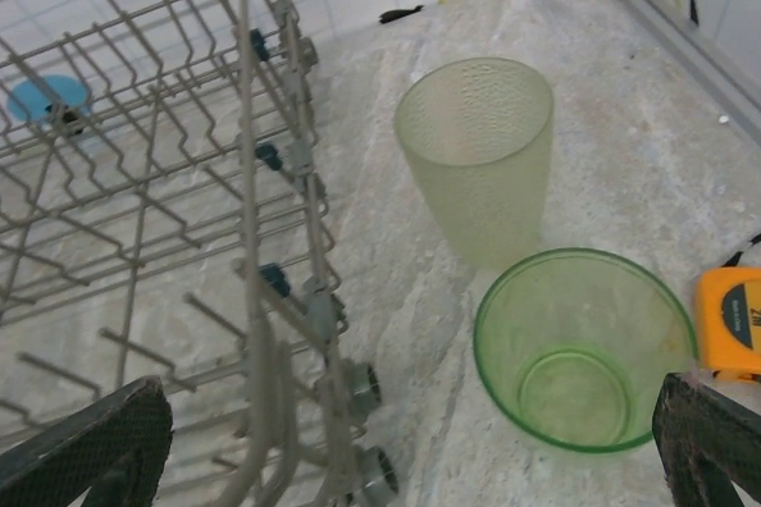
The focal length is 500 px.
The orange tape measure seen at [755, 323] is located 233 millimeters from the end effector's fingertips.
To bring the tool in line with the bright green cup seen at [582, 348], nudge it right.
Along the gripper's pointing direction, the bright green cup seen at [582, 348] lies ahead of the fingertips by 148 millimeters.
